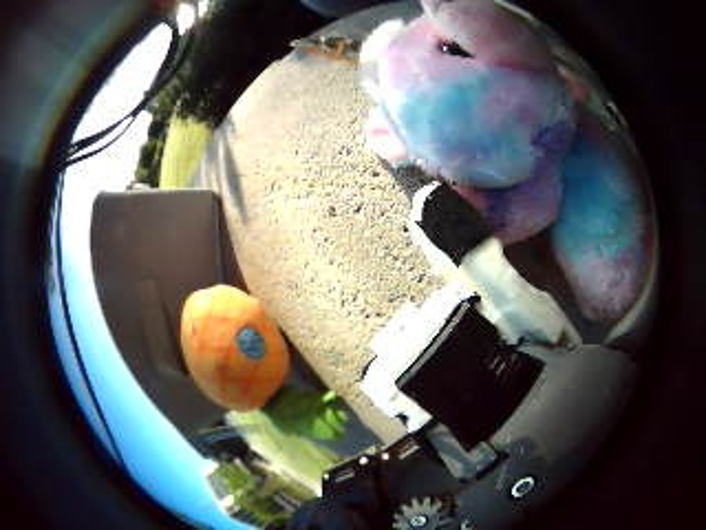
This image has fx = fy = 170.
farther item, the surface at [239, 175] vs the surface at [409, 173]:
the surface at [239, 175]
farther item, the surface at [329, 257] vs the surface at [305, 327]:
the surface at [305, 327]
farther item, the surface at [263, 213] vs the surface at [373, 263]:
the surface at [263, 213]
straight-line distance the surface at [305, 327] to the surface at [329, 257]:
6.5 centimeters
